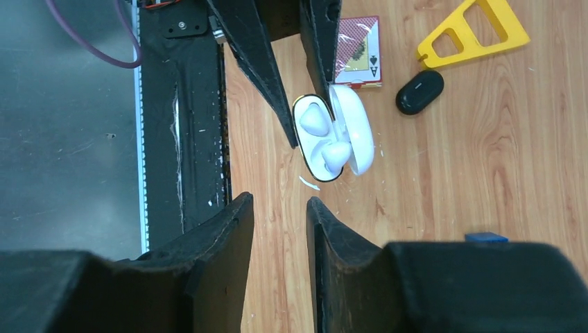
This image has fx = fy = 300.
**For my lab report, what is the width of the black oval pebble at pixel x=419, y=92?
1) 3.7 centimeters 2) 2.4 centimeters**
1)

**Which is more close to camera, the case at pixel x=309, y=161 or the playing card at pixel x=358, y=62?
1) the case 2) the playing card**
1)

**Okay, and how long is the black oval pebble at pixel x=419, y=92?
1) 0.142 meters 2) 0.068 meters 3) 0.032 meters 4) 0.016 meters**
2)

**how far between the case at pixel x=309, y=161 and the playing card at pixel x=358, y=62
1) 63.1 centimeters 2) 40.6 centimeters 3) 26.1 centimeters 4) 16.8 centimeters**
3)

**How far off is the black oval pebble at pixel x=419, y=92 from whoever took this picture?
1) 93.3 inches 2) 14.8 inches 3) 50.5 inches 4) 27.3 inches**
2)

